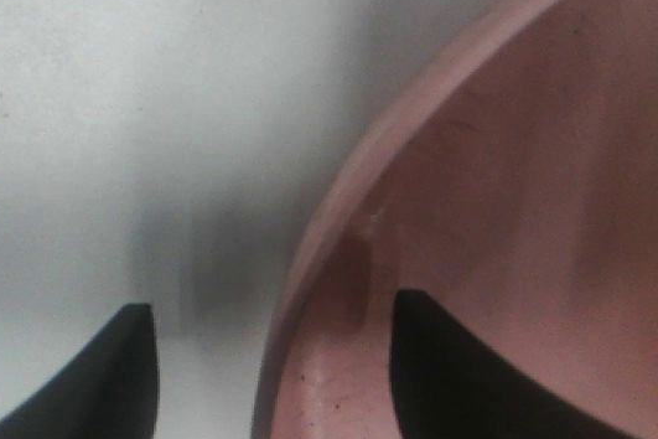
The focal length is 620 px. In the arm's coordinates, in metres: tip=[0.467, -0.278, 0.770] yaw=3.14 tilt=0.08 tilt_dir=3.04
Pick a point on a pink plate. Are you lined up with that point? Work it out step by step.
Pink plate: pixel (534, 154)
Spot straight below the gripper: (257, 312)
Gap right in the image ~ 0.053 m
Gap up in the image ~ 0.035 m
Image right, in the arm's axes = (cos(yaw), sin(yaw)) = (cos(3.14), sin(3.14)) = (-1.000, 0.002)
Image up, in the arm's axes = (-sin(yaw), cos(yaw)) = (-0.002, -1.000)
Move = gap right * image right + gap up * image up = 0.053 * (-1.000, 0.002) + 0.035 * (-0.002, -1.000) = (-0.053, -0.035) m
Goal = tip + move = (0.467, -0.278) + (-0.053, -0.035) = (0.414, -0.313) m
Length of the move = sqrt((-0.053)**2 + (-0.035)**2) = 0.064 m
Lined up (within 0.02 m)? 0.064 >= 0.02, so no
